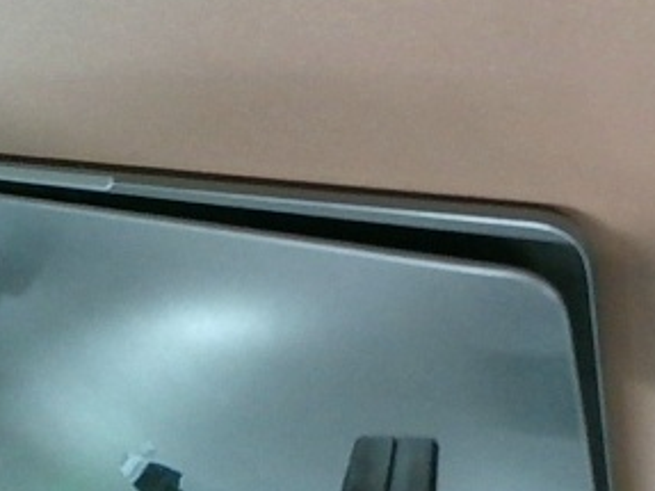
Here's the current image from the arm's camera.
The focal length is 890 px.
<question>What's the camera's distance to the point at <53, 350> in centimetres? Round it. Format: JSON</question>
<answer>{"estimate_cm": 30}</answer>
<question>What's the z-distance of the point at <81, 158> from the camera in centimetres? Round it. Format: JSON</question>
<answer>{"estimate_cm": 25}</answer>
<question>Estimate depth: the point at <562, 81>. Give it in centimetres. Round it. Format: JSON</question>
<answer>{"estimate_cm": 16}</answer>
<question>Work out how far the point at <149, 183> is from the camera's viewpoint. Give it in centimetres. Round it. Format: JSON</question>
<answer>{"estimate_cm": 23}</answer>
